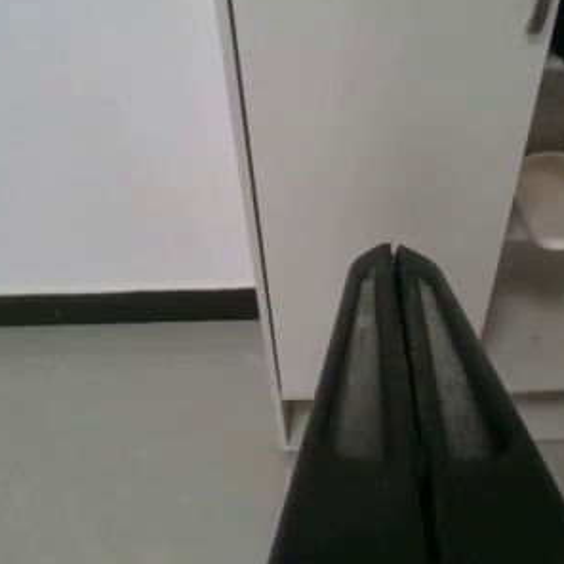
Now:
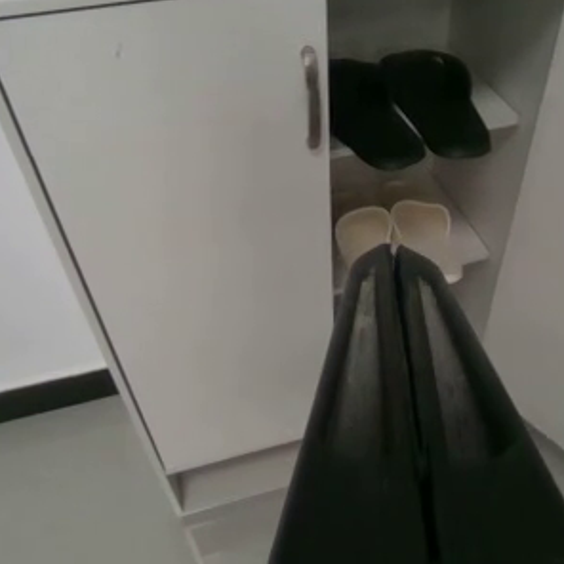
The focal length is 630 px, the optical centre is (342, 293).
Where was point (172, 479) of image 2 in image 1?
[285, 406]
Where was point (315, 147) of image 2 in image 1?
[535, 34]
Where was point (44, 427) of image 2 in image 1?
[168, 336]
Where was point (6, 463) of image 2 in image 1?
[127, 362]
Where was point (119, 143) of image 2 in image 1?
out of view
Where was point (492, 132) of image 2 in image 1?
out of view
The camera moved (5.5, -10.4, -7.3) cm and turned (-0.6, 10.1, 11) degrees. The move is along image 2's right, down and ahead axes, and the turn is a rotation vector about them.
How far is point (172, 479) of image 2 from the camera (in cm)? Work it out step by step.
Same point in image 1: (285, 406)
Lens distortion: small
Without the rotation = (285, 406) rotated by (0.6, -10.1, -11) degrees = (194, 422)
Parallax in y = 422 - 479 = -57 px
Pixels from centre = 422 - 293 = 129 px
Depth = (focal length × move down - pixels from centre × move ahead) / parallax = (630 × (-10.4) - 129 × (-7.3)) / (-57) = (-6552 - (-941.7)) / (-57) = -5610.3 / (-57) = 98.4 cm
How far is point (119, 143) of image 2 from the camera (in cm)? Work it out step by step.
Same point in image 1: out of view, so can't triangulate
Depth ≈ 55.6 cm
